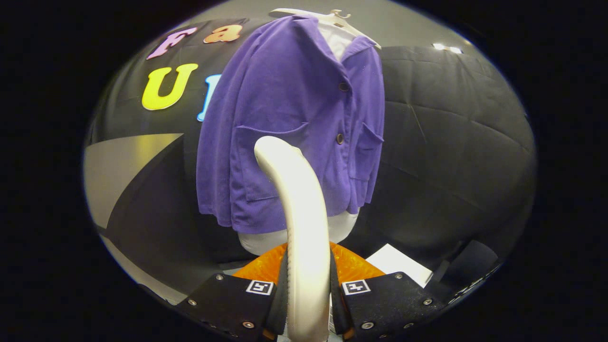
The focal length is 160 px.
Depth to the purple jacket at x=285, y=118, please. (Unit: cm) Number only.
24.9
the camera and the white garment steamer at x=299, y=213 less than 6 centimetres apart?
no
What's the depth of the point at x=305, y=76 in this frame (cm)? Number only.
23.0
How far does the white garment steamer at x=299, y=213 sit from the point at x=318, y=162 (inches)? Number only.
7.9
